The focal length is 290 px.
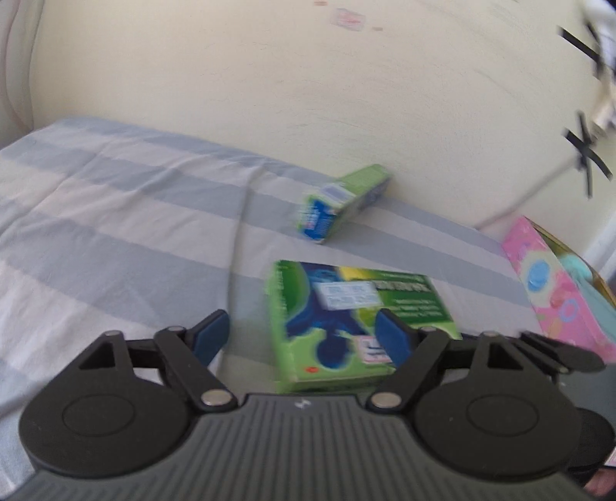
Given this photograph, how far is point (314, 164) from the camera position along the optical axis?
1.244ft

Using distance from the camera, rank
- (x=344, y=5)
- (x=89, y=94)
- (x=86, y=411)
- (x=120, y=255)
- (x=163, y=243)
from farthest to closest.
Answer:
(x=89, y=94) > (x=344, y=5) > (x=163, y=243) > (x=120, y=255) > (x=86, y=411)

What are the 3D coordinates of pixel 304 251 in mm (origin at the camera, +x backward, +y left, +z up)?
(-229, -3, -1)

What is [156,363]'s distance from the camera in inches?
3.29

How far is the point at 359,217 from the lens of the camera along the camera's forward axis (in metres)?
0.306

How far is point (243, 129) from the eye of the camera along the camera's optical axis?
1.157ft

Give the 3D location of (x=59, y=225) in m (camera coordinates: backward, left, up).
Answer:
(-0.162, 0.183, 0.019)

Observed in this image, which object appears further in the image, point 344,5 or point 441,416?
point 344,5

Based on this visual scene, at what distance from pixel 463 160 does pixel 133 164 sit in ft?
1.408

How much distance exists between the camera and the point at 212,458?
0.043m

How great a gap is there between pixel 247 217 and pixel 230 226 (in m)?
0.022

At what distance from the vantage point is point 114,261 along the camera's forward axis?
0.160 metres

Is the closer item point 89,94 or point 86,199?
point 86,199

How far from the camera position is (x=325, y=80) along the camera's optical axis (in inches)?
12.13

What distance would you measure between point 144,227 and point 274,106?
0.759 feet

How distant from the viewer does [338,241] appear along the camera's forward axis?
0.255 meters

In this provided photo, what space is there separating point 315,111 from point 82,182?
280 millimetres

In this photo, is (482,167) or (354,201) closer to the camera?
(354,201)

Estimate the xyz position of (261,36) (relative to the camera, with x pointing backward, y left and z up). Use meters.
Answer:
(-0.273, 0.046, 0.255)

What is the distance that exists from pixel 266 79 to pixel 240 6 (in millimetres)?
107

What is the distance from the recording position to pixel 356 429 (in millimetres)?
52

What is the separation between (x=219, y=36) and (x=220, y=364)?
35.2 centimetres

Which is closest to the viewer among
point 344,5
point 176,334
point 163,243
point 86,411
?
point 86,411
